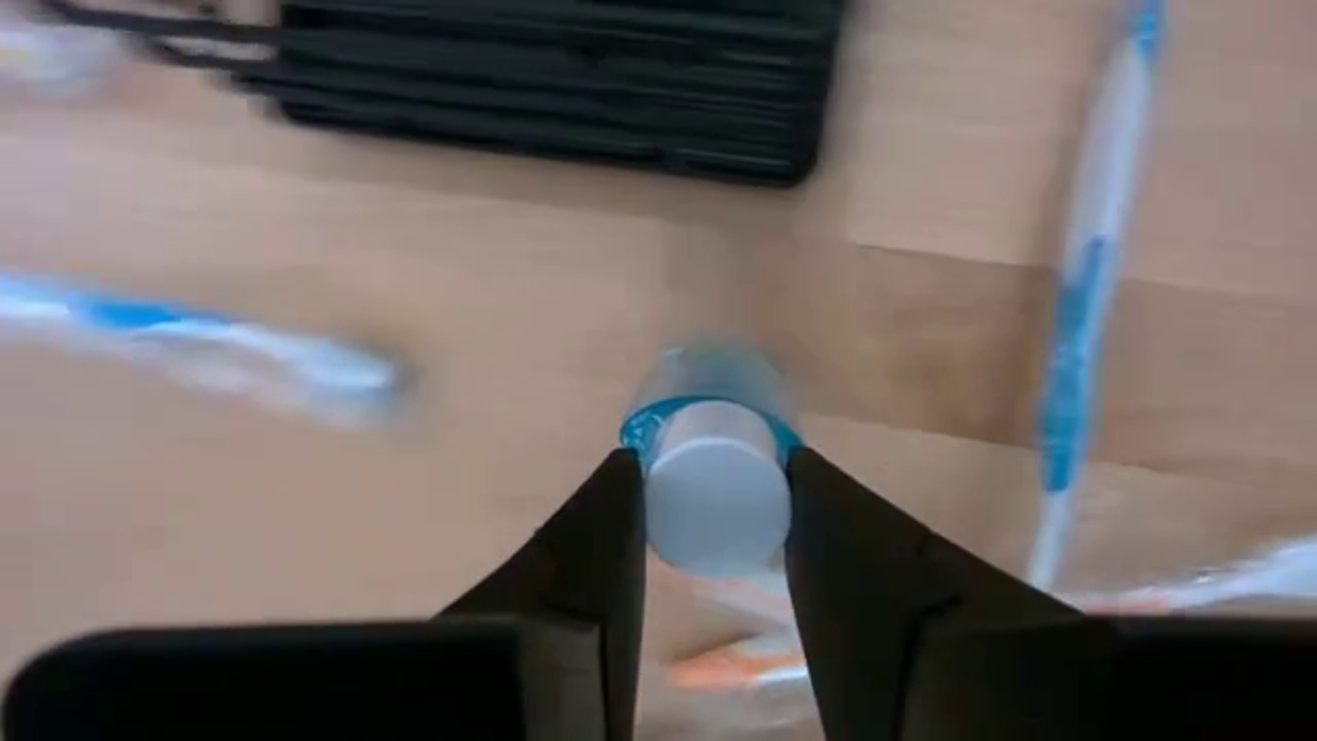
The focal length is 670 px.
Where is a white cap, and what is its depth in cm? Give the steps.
Location: (715, 482)
Opposite edges: (717, 402), (717, 575)
Size in pixels = 575 - 402 = 173 px
True size ≈ 2.7 cm
Distance = focal length * true size / size in pixels = 670 * 2.7 / 173 = 10.5 cm
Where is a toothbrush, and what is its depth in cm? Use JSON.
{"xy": [1118, 122], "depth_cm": 16.4}
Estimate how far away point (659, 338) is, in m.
0.191
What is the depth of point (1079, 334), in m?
0.159
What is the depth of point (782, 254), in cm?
18.3
